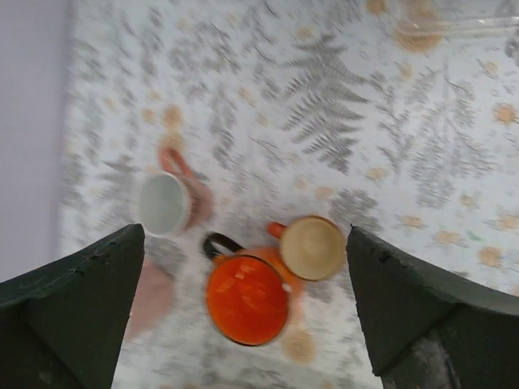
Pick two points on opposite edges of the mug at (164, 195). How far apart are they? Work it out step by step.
Physical size ≈ 7.0 cm
Edge pixels: (148, 176), (190, 226)
Size in the image = √((190 − 148)² + (226 − 176)²) = 65 px
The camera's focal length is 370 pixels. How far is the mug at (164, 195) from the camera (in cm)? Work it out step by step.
Depth = focal length × physical size / size in the image = 370 × 7.0 / 65 = 39.8 cm
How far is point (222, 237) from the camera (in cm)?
41.0
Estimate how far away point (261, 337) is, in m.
0.346
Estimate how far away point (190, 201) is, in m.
0.372
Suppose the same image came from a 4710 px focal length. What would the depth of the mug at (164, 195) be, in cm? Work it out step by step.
Depth = focal length × physical size / size in the image = 4710 × 7.0 / 65 = 507.2 cm
